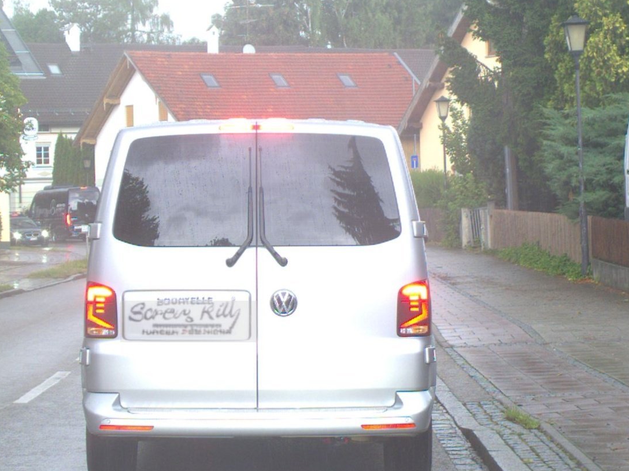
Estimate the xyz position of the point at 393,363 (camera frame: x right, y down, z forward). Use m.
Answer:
(0.39, 0.63, 9.84)

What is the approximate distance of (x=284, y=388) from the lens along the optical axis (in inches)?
386

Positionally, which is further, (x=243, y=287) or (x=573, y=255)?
(x=573, y=255)

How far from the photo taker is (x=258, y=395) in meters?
9.79

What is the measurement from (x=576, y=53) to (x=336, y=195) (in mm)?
28182

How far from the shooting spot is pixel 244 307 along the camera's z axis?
9838 millimetres

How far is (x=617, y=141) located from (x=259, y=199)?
24.4 meters

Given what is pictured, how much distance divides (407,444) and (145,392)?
132cm

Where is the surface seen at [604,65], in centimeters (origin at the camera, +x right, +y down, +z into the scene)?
(500, -292, 3432)

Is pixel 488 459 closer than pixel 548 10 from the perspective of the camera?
Yes

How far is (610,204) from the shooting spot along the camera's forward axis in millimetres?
33077

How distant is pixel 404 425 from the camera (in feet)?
32.2

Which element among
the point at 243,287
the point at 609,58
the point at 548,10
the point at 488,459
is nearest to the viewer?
the point at 243,287

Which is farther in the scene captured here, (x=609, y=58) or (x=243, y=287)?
(x=609, y=58)

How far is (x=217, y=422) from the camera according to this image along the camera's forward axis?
9.80 m

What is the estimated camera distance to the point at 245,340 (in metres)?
9.83

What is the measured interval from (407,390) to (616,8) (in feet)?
84.8

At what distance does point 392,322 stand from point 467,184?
51549 mm

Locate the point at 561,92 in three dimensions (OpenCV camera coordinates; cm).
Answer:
(474, -275, 3822)

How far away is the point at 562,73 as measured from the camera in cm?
3808

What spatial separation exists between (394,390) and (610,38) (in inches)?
995

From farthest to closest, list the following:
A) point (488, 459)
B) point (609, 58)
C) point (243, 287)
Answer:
point (609, 58) → point (488, 459) → point (243, 287)

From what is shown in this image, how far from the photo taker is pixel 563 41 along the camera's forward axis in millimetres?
37288
